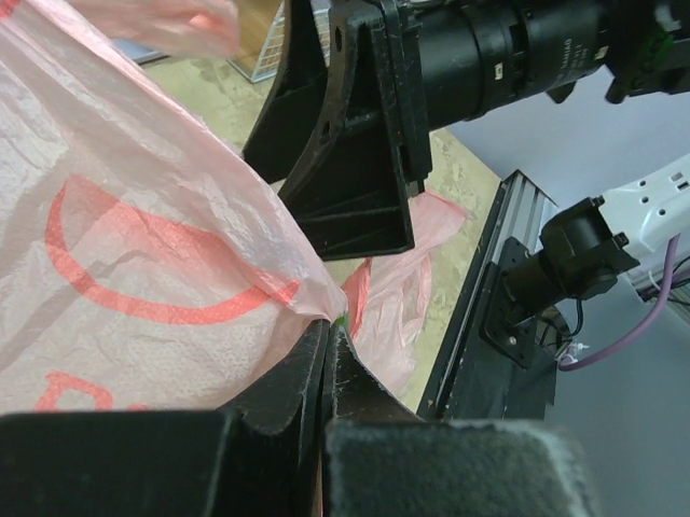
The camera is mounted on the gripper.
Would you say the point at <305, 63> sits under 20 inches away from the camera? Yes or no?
yes

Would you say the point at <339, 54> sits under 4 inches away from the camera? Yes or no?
no

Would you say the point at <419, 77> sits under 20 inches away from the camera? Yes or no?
yes

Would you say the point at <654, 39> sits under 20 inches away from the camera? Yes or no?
yes

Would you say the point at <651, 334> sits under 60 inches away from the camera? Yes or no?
yes

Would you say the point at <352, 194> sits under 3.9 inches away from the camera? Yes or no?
no

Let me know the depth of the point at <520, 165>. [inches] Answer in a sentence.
The image puts the point at <520, 165> at a depth of 28.5 inches.

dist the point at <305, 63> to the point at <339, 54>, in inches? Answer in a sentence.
Measured in 3D, the distance from the point at <305, 63> to the point at <339, 54> is 3.8 inches.

